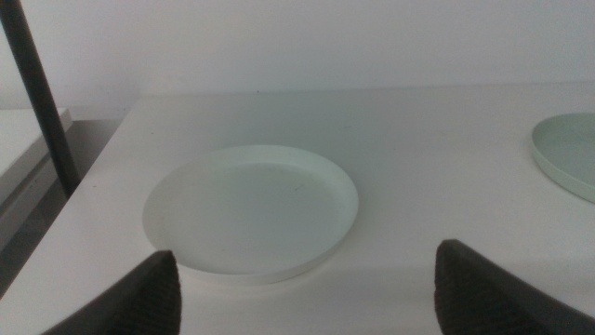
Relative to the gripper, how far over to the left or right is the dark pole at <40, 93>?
24.8 cm left.
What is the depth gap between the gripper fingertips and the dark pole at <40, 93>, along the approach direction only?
30.4 cm ahead.
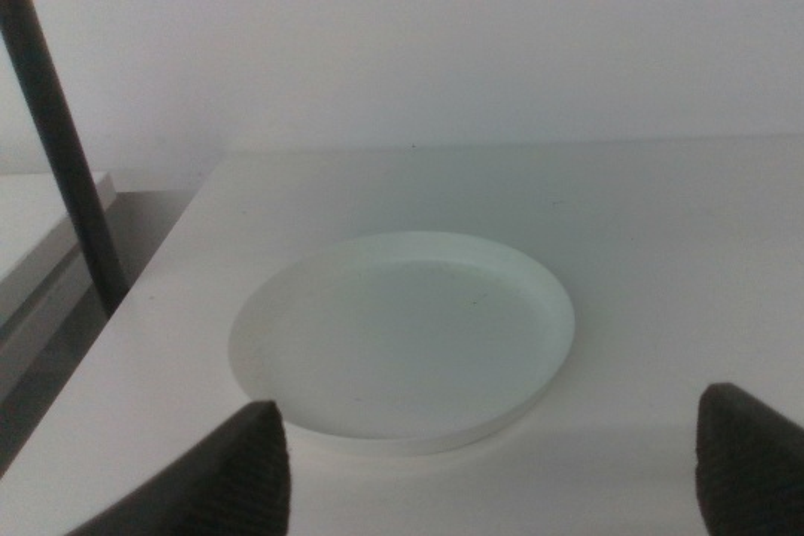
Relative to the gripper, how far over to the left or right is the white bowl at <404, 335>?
4.5 cm left.
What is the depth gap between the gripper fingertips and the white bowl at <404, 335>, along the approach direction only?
23.9 cm ahead.
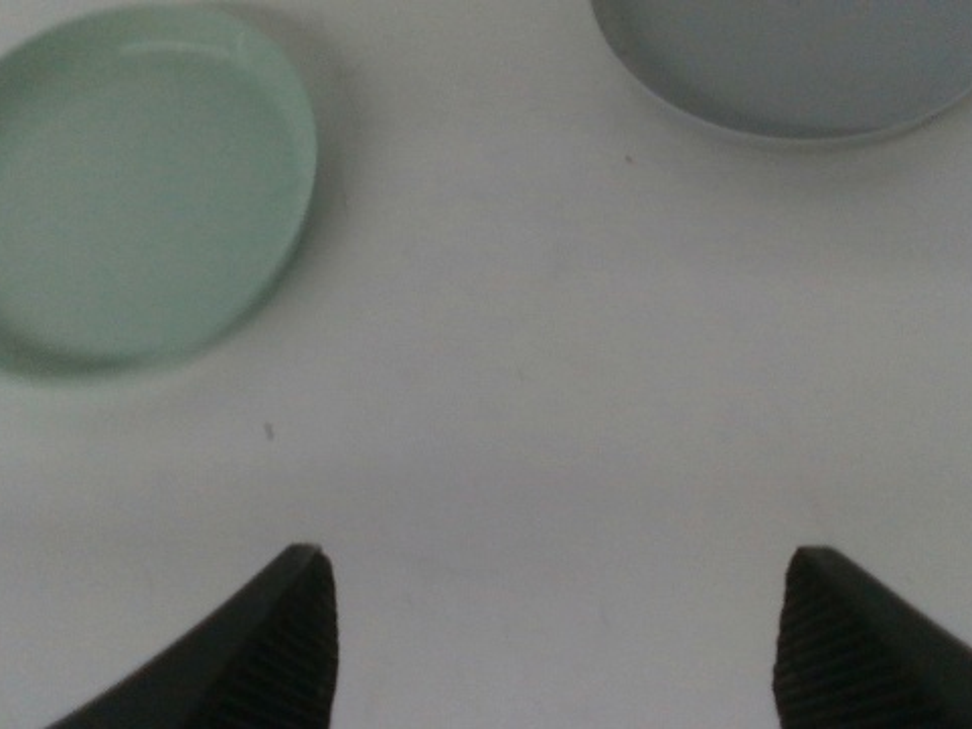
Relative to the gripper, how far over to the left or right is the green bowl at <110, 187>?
18.9 cm left.
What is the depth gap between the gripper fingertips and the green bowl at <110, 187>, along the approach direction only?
32.0 cm ahead.
